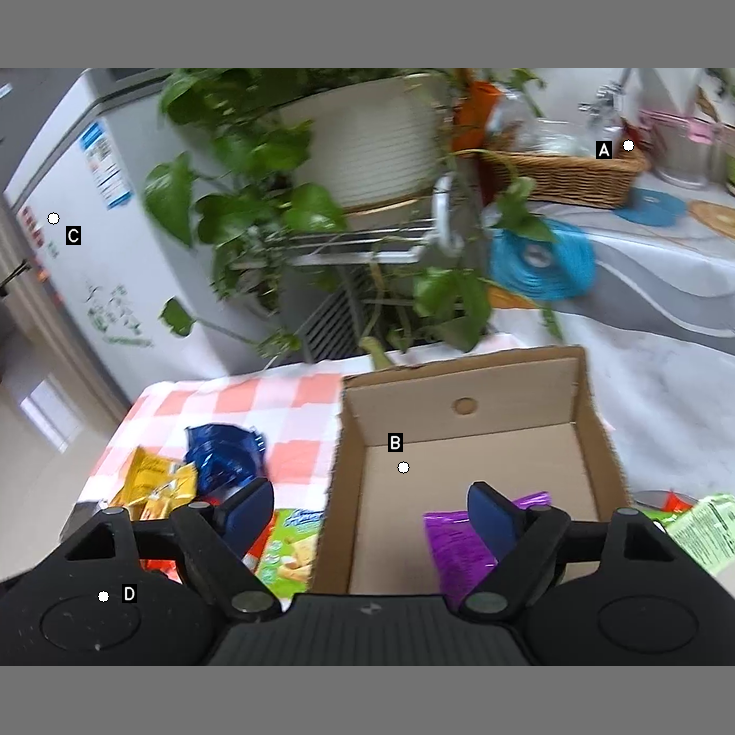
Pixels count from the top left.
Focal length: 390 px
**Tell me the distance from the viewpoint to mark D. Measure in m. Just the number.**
0.046

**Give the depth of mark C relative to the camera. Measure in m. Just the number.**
0.468

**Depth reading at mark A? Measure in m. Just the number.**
0.359

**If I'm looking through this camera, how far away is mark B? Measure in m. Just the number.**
0.327

